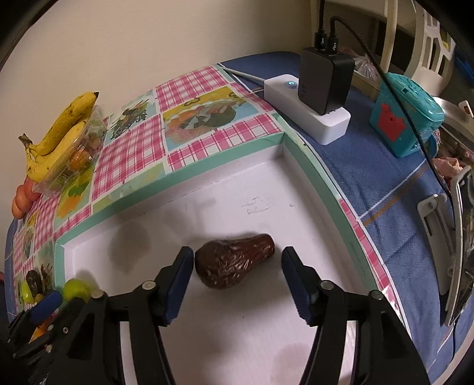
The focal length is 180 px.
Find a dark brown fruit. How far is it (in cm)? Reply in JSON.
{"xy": [222, 262], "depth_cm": 10.1}
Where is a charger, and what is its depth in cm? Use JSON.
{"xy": [325, 75], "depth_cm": 11.5}
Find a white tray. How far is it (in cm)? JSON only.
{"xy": [246, 333], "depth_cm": 10.7}
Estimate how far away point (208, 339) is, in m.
0.11
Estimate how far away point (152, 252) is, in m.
0.14
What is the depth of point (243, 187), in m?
0.16
